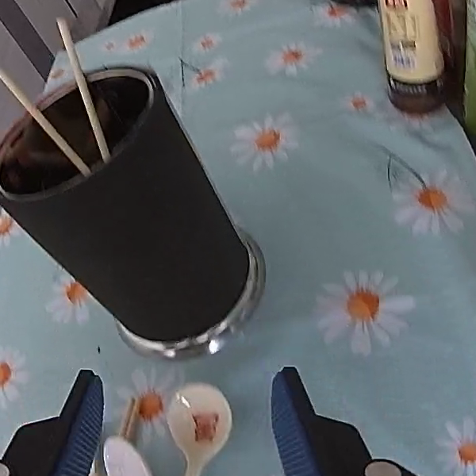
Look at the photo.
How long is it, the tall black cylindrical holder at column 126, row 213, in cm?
Looks like 19.1cm.
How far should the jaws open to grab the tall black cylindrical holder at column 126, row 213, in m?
Looks like 0.096m.
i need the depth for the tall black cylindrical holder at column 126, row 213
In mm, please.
I'd estimate 231mm.
